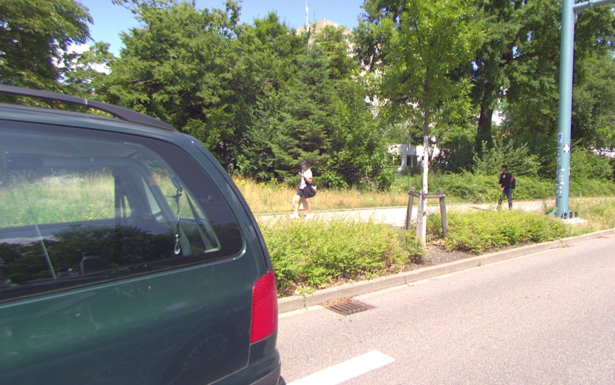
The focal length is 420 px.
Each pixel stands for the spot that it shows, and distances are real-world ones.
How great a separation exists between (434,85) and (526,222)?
3.74m

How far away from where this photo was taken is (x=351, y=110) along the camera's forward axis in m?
19.7

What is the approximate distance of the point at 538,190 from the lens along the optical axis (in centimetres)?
2231

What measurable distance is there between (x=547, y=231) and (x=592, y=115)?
90.6 ft

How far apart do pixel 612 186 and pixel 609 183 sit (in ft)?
3.72

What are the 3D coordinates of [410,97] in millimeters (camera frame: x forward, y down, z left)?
(7776, -1740, -1984)

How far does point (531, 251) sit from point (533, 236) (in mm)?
1094

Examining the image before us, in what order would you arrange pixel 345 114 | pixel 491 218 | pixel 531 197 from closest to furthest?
pixel 491 218, pixel 345 114, pixel 531 197

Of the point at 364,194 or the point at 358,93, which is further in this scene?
the point at 364,194

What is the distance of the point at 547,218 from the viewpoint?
10069 millimetres

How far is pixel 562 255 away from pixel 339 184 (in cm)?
1117

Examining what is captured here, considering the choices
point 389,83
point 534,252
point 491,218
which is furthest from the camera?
point 491,218

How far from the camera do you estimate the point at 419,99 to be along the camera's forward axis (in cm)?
794

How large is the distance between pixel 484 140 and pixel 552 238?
655 inches

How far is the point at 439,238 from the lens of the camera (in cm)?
861

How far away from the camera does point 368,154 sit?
1747cm

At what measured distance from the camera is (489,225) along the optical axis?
8.00 m

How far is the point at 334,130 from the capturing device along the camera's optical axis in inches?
774

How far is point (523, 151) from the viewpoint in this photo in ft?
72.4

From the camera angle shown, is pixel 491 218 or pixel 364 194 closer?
pixel 491 218

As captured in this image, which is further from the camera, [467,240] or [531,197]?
[531,197]

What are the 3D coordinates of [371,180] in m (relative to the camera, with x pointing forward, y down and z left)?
(17.29, -0.48, -2.72)

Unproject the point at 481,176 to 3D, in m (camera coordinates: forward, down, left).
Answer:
(19.78, -0.72, -8.49)
